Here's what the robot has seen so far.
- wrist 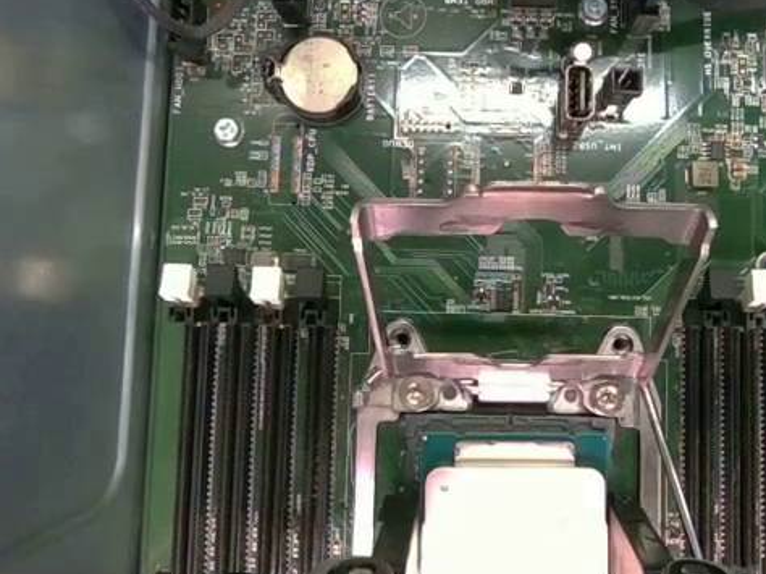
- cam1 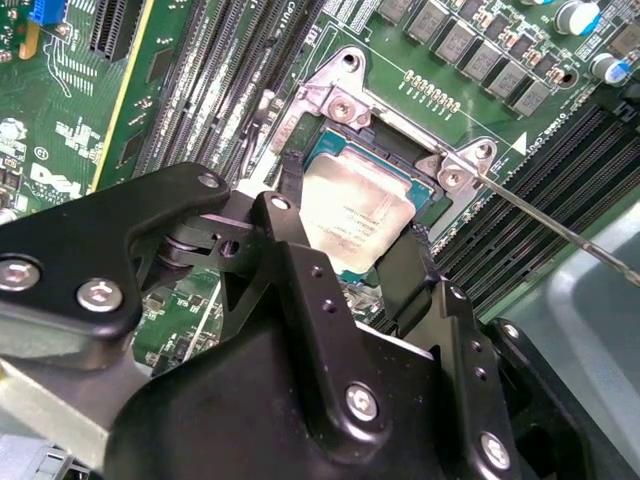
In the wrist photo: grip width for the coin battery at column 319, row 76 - 0.022 m
